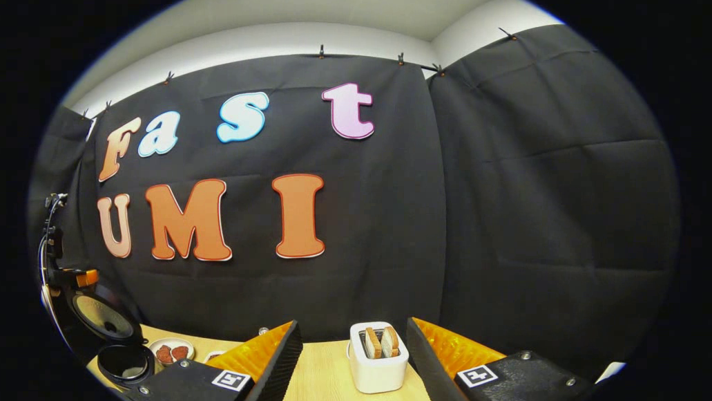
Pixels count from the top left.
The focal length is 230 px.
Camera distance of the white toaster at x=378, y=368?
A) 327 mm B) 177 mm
A) 327 mm
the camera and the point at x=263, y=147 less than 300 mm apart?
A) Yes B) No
B) No
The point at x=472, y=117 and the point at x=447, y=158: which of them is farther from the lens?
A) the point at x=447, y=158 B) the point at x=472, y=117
A) the point at x=447, y=158
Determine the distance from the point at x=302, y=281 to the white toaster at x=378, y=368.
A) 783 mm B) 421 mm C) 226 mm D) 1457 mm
B) 421 mm
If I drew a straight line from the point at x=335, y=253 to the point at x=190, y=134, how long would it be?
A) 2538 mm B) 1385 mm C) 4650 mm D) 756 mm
D) 756 mm
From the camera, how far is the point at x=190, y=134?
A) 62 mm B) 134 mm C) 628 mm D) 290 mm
C) 628 mm
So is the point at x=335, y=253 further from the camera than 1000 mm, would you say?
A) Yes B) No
B) No
